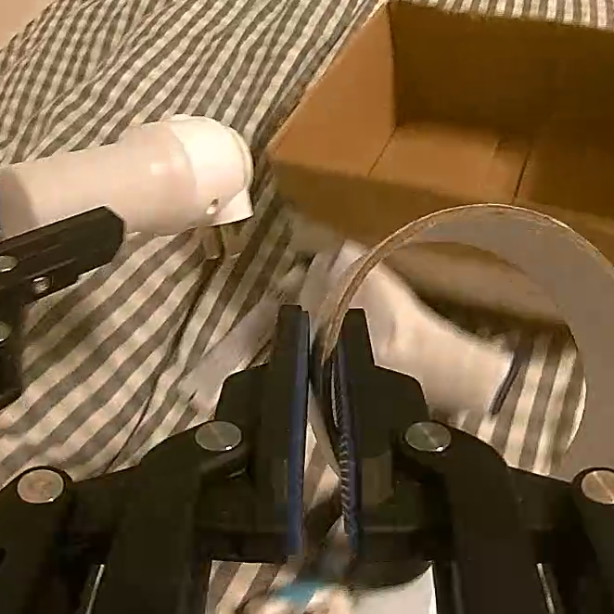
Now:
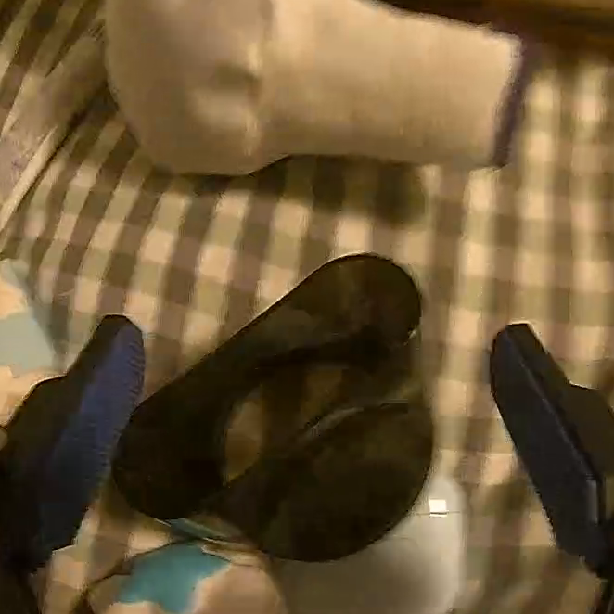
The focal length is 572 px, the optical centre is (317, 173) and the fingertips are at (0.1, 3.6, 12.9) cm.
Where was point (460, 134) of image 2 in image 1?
[478, 400]
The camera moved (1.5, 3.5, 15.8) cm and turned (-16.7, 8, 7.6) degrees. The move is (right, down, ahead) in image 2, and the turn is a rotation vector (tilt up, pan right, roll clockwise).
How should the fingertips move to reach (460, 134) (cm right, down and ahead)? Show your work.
Match in image 1: (478, 400)
Lens distortion: too large to triangulate
Depth by eye ≈ 14.1 cm
Right of the camera = (x − centre x) × depth ÷ focal length = (460 − 317) × 14.1 ÷ 572 = 3.5 cm
Down from the camera = (y − centre y) × depth ÷ focal length = (134 − 173) × 14.1 ÷ 572 = -1.0 cm
Offset = (right, down, depth) − fingertips = (3.5, -1.0, 14.1) − (0.1, 3.6, 12.9) = (3.4, -4.6, 1.2) cm
Between the fingers? no
